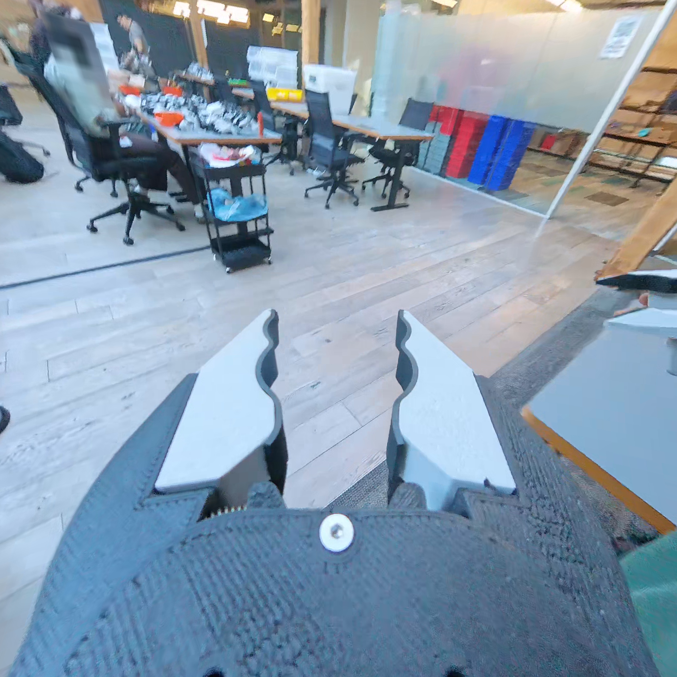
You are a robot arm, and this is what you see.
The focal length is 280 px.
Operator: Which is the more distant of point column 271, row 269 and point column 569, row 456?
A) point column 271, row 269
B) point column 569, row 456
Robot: A)
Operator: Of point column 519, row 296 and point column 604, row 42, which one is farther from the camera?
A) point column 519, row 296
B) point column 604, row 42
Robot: B)
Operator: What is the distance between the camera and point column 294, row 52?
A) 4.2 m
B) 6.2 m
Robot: A)
